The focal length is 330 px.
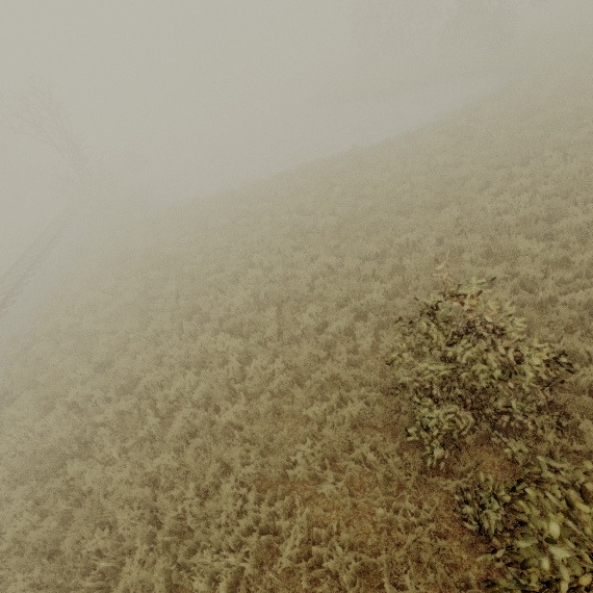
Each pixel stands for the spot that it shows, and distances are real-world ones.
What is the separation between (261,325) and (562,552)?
7.02m

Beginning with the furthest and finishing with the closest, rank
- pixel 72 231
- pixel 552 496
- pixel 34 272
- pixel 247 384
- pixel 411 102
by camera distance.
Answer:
pixel 411 102 → pixel 72 231 → pixel 34 272 → pixel 247 384 → pixel 552 496

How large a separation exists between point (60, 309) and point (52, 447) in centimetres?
709

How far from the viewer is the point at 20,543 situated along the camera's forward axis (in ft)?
19.8

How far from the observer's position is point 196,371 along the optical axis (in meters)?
8.45

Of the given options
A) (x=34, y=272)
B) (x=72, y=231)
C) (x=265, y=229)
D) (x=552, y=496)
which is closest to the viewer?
(x=552, y=496)

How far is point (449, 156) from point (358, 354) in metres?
9.82

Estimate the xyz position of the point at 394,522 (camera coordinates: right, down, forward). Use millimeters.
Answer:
(1367, 3147, 4480)

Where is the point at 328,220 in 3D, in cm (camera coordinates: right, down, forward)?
(110, -262, 1156)

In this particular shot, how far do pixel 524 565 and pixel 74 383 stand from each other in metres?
10.7

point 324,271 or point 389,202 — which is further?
point 389,202

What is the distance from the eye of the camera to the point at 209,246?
1384cm

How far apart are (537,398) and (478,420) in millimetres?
1013

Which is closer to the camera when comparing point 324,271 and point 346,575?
point 346,575

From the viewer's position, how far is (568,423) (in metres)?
4.70

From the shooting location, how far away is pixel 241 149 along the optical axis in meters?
31.2

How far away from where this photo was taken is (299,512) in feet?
14.9

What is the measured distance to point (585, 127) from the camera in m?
11.5

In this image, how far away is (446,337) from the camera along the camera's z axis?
4138 mm

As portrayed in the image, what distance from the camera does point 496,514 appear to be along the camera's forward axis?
3.04 meters

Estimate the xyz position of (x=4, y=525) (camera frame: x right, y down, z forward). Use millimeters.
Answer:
(-5270, 4153, 5962)
